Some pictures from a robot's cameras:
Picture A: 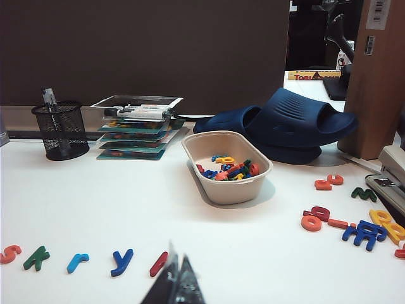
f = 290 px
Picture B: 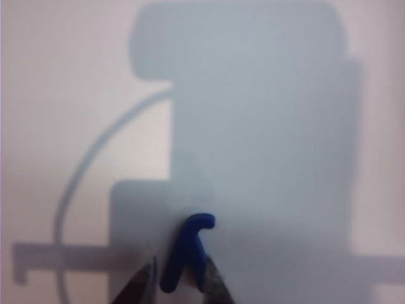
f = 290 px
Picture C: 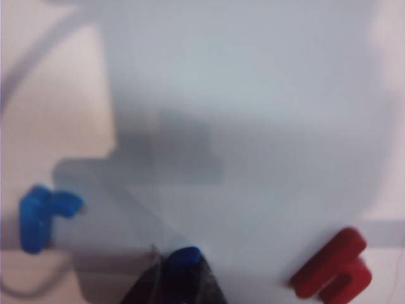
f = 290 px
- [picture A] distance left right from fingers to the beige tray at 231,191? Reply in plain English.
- The horizontal offset in the image from the tool tip to the beige tray at 231,191 is 1.5 in right.
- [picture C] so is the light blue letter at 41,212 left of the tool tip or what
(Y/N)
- Y
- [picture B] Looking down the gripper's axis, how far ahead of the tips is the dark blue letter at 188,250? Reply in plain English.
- The approach depth from the fingertips to the dark blue letter at 188,250 is about 0.8 in.
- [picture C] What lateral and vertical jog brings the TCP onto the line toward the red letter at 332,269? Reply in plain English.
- To center the red letter at 332,269 on the tool axis, the gripper moves 2.0 in right and 0.1 in down.
